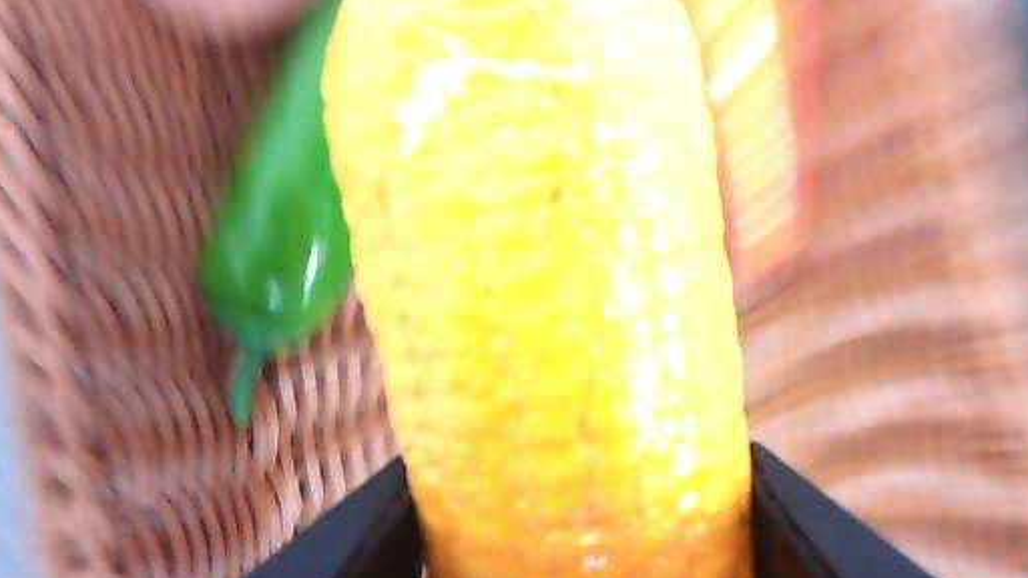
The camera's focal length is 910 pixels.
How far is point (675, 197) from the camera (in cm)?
9.5
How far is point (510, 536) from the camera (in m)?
0.09
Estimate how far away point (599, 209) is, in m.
0.09
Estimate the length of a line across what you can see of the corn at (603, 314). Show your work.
Real span ≈ 4.0 cm
Opposite edges: (376, 343), (733, 299)
Span in the image = √((733 - 376)² + (343 - 299)²) = 360 px
